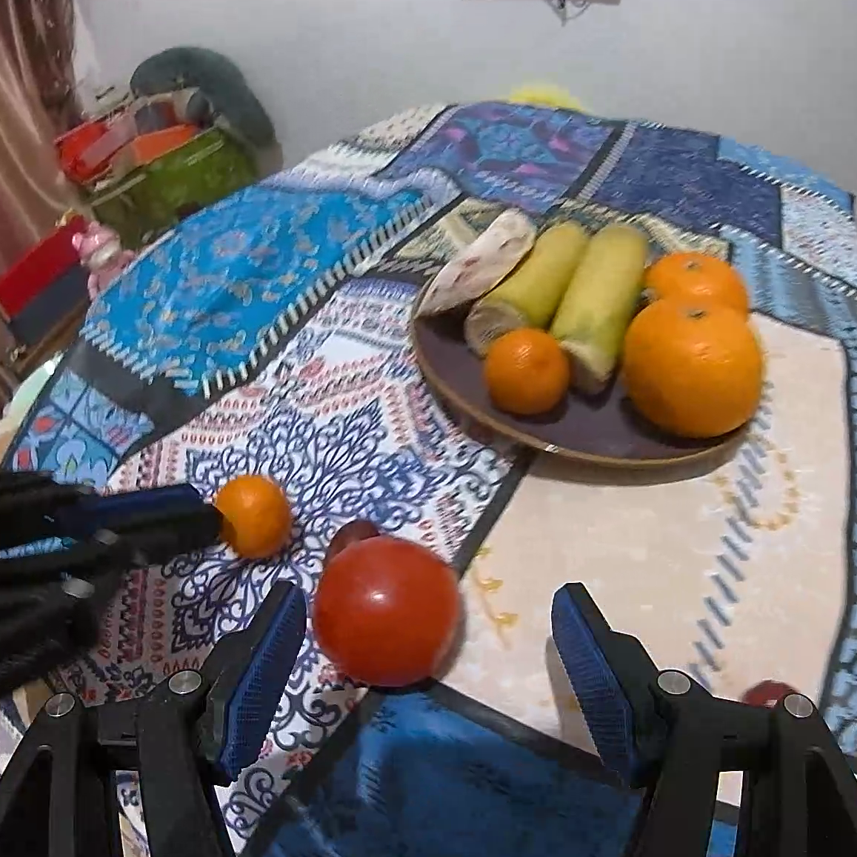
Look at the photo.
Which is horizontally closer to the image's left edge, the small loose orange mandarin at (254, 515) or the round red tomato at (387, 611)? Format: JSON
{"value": "the small loose orange mandarin"}
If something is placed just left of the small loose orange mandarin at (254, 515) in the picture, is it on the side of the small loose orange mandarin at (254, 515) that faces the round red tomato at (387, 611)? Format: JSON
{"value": "no"}
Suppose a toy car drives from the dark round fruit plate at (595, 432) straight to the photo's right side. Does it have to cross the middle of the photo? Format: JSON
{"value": "no"}
